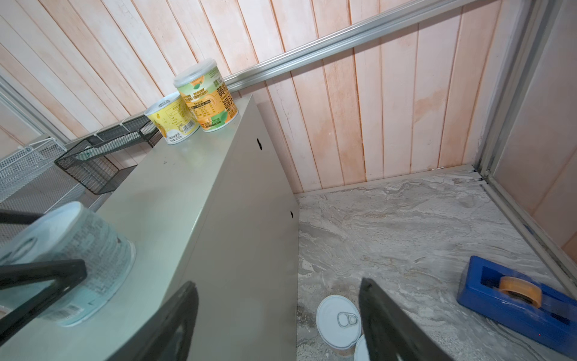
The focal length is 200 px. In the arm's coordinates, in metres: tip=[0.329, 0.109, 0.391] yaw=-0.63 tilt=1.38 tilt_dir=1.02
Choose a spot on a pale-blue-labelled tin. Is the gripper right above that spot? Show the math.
Pale-blue-labelled tin: pixel (84, 250)
Going straight down, the gripper lands: below the picture
Offset right in the picture ~ -0.156 m
Offset up in the picture ~ 0.051 m
Picture right, in the arm's axes = (cos(yaw), sin(yaw)) = (cos(-0.63), sin(-0.63)) = (0.808, -0.589)
Picture up, in the arm's axes = (-sin(yaw), cos(yaw)) = (0.589, 0.808)
Move = offset right * picture right + offset up * picture up = -0.156 * (0.808, -0.589) + 0.051 * (0.589, 0.808) = (-0.096, 0.133) m
New position = tip + move = (0.329, 0.109) + (-0.096, 0.133) = (0.233, 0.242) m
Length of the move = sqrt((-0.096)**2 + 0.133**2) = 0.164 m
Lined up (within 0.02 m)? 0.164 >= 0.02, so no
